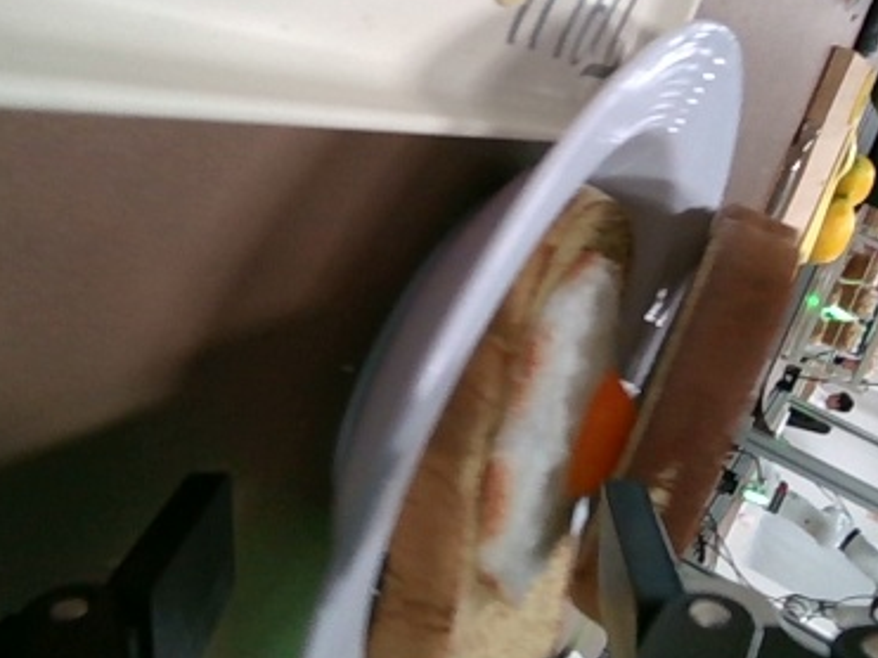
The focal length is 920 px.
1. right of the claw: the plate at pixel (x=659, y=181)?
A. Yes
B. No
A
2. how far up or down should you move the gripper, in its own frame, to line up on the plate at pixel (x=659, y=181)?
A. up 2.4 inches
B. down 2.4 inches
A
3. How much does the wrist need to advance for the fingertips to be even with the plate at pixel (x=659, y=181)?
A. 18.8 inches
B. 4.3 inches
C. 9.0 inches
B
